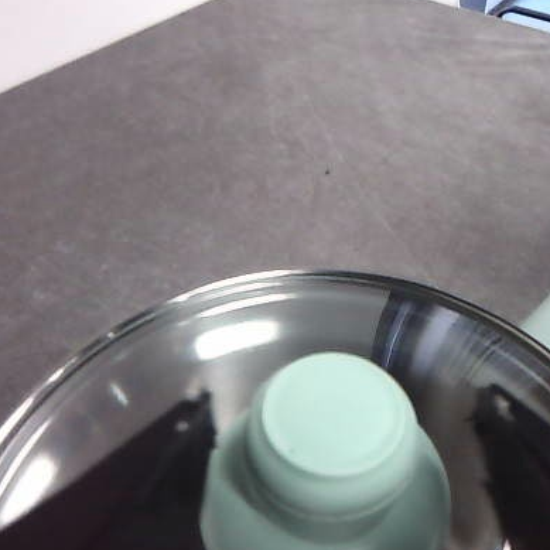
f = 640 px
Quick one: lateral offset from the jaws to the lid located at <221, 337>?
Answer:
4 centimeters left or so.
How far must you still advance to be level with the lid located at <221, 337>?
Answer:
Roughly 6 centimeters ahead of the tips.
